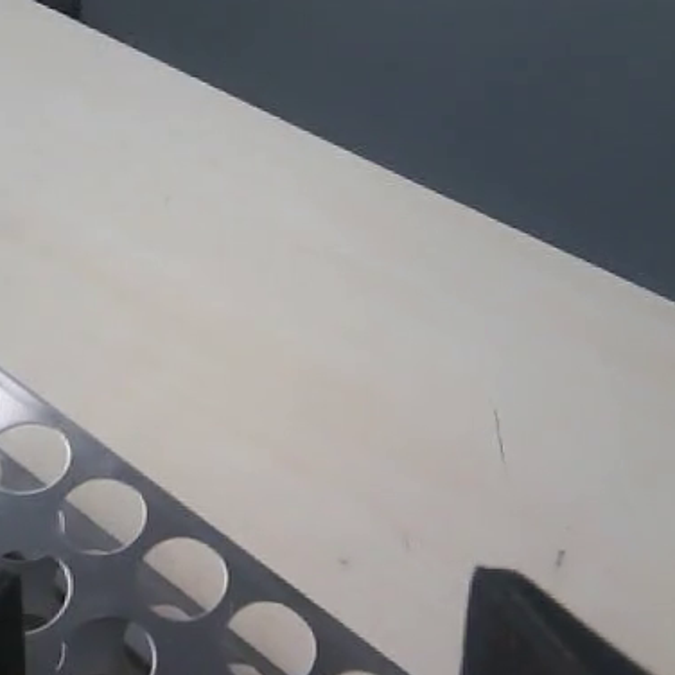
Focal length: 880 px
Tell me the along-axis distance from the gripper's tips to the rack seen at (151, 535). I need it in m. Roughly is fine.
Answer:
0.09 meters.
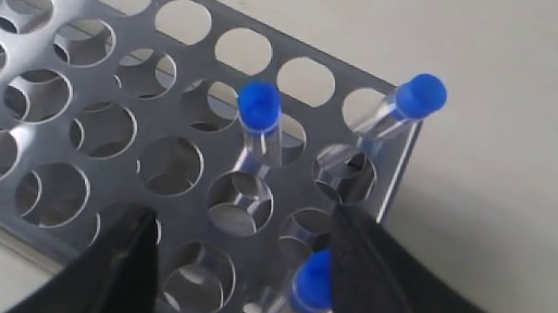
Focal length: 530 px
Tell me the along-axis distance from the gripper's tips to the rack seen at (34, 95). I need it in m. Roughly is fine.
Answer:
0.08 meters.
